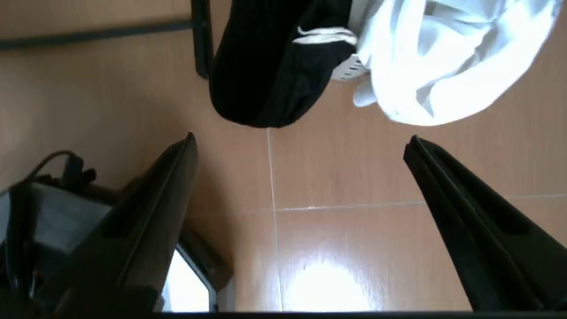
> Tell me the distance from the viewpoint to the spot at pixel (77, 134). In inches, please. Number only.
28.0
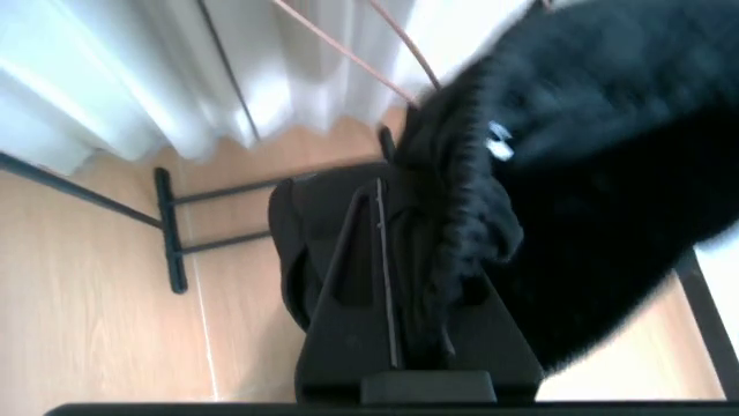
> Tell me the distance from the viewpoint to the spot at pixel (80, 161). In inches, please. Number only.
46.4
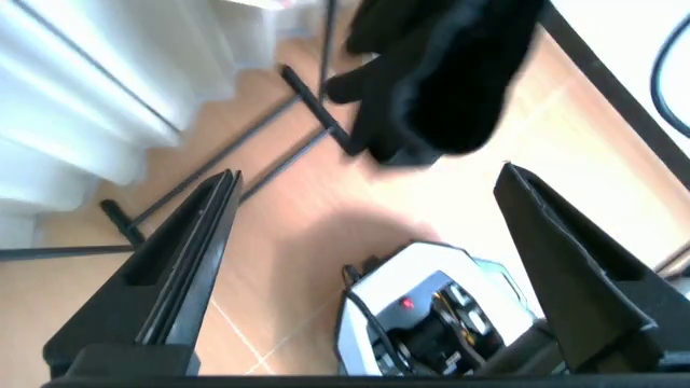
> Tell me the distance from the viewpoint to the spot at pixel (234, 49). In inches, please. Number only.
45.0
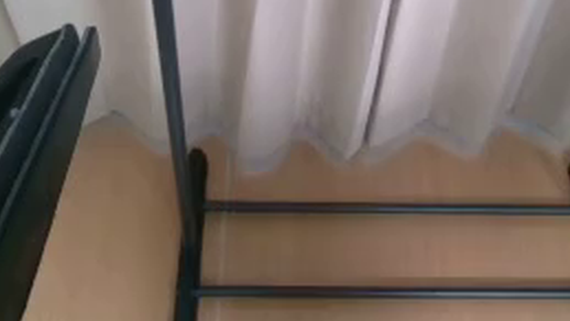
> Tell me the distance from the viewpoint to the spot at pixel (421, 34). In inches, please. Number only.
46.7
